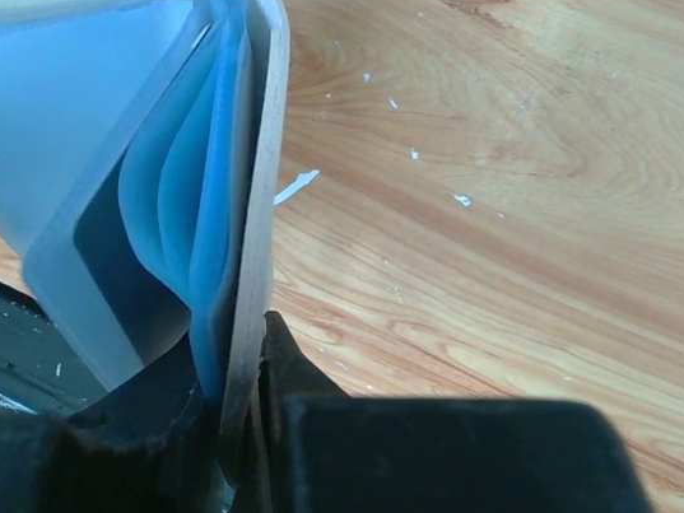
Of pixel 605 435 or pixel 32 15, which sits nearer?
pixel 605 435

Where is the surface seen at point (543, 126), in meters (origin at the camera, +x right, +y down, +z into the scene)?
(0.072, -0.047, 0.210)

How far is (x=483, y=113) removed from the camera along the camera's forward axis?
210 mm

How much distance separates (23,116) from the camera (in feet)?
0.34

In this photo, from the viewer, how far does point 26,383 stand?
0.29m

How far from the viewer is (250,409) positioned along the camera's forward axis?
0.09 m

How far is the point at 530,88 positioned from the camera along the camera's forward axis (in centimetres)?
20.5

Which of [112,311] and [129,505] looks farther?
[112,311]

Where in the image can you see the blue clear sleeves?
(50, 125)

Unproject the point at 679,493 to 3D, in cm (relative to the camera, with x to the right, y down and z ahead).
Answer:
(14.6, 10.4, 26.2)

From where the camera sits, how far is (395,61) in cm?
20.6

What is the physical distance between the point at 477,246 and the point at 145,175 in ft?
0.53

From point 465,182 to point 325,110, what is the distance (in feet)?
0.20

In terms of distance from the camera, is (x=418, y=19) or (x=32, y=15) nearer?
(x=32, y=15)

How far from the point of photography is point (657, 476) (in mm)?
260

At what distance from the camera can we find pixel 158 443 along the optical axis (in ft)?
0.19

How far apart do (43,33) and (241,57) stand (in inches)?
1.50

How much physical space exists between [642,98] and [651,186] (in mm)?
32
